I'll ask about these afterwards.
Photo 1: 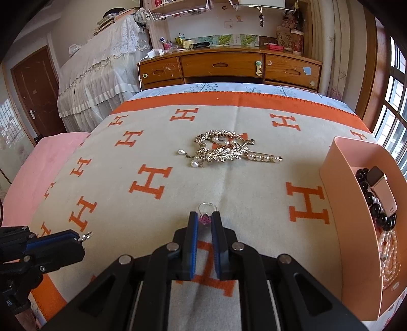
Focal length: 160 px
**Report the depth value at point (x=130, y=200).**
About 15.9 cm

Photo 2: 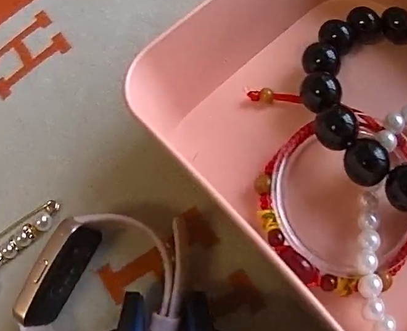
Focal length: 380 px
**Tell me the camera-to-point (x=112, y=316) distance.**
About 12.9 cm

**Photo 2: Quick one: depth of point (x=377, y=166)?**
About 10.8 cm

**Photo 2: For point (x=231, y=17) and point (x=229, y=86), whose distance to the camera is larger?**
Point (x=229, y=86)

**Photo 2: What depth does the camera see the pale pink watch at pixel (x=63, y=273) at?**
About 12.4 cm

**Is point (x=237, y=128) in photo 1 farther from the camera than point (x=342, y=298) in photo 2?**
Yes

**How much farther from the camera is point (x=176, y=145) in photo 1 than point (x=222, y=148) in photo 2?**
6.8 cm

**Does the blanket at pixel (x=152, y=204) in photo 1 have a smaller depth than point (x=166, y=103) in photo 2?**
No

